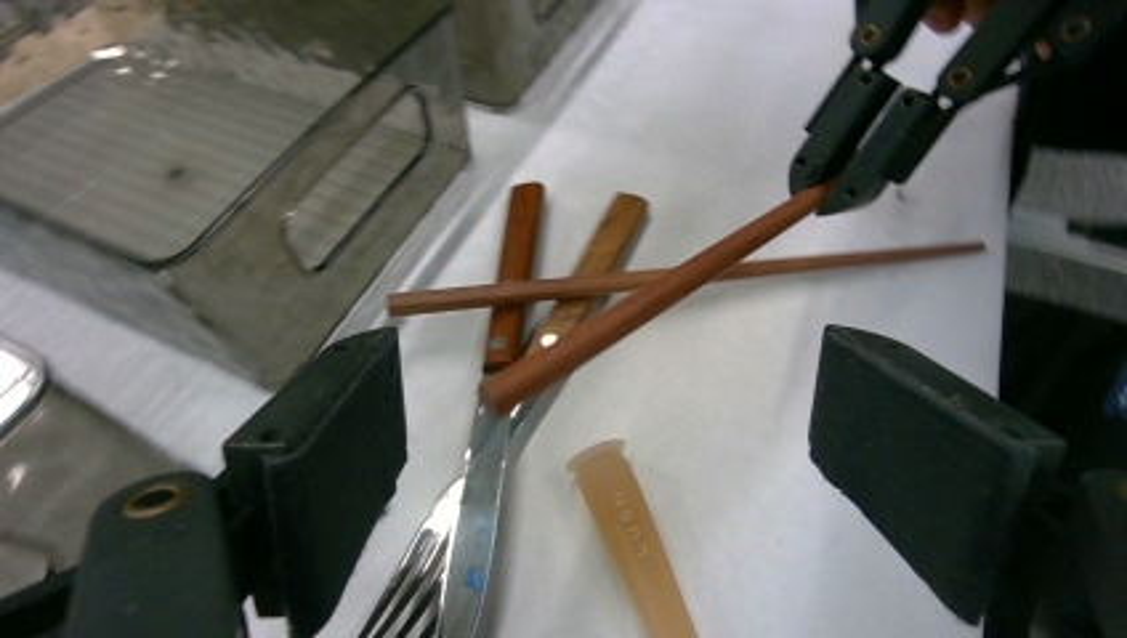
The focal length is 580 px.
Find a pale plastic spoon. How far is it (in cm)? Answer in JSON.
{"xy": [636, 540], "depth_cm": 17.1}
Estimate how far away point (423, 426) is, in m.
0.208
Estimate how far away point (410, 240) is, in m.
0.259
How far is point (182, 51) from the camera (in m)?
0.339
